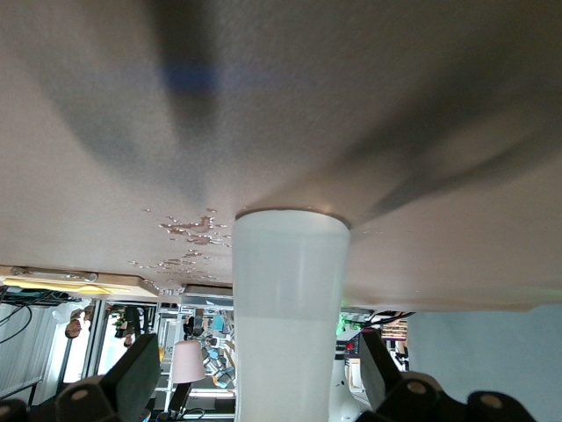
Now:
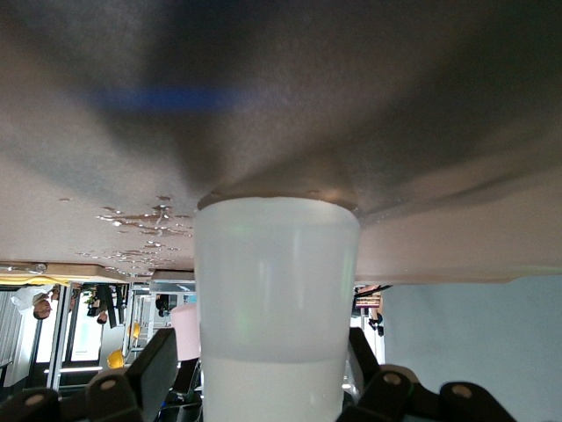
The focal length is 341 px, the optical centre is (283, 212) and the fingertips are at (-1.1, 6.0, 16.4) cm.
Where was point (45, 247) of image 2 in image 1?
[102, 253]
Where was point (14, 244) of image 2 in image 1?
[77, 250]
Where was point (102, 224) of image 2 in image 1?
[156, 231]
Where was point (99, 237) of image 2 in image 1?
[150, 245]
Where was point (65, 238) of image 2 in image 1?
[121, 245]
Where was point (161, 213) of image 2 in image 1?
[205, 222]
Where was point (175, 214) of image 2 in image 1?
[216, 223]
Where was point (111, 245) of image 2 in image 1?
[158, 253]
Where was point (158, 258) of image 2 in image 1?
[194, 268]
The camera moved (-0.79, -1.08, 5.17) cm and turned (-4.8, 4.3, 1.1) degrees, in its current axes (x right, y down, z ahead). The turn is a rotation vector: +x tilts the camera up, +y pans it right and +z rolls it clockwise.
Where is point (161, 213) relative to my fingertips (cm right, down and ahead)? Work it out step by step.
Match in image 1: (205, 222)
Lens distortion: small
With the camera's turn undone = (205, 222) rotated by (4.8, -4.3, -1.1) degrees = (177, 195)
Shift in y = 195 − 213 = -18 px
Pixels from centre = 195 − 212 = -17 px
Depth = (focal length × move down − pixels from centre × move ahead) / shift = (341 × (-1.08) − (-17) × 5.17) / (-18) = (-368.28 − (-87.89)) / (-18) = -280.39 / (-18) = 15.6 cm
Right of the camera = (x − centre x) × depth / focal length = (161 − 283) × 15.6 / 341 = -5.6 cm
Down from the camera = (y − centre y) × depth / focal length = (213 − 212) × 15.6 / 341 = 0.0 cm
From the fingertips = (right, down, depth) − fingertips = (-5.6, 0.0, 15.6) − (-1.1, 6.0, 16.4) = (-4.5, -6.0, -0.8) cm
Would the fingertips close on that exact spot? no
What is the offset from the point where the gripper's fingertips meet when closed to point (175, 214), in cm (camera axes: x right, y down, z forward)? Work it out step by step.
Match in image 1: (216, 223)
Lens distortion: small
With the camera's turn undone = (216, 223) rotated by (4.8, -4.3, -1.1) degrees = (189, 196)
Shift in y = 196 − 214 = -18 px
Pixels from centre = 196 − 212 = -16 px
Depth = (focal length × move down − pixels from centre × move ahead) / shift = (341 × (-1.08) − (-16) × 5.17) / (-18) = (-368.28 − (-82.72)) / (-18) = -285.56 / (-18) = 15.9 cm
Right of the camera = (x − centre x) × depth / focal length = (175 − 283) × 15.9 / 341 = -5.0 cm
Down from the camera = (y − centre y) × depth / focal length = (214 − 212) × 15.9 / 341 = 0.1 cm
From the fingertips = (right, down, depth) − fingertips = (-5.0, 0.1, 15.9) − (-1.1, 6.0, 16.4) = (-3.9, -5.9, -0.5) cm
Would the fingertips close on that exact spot? no
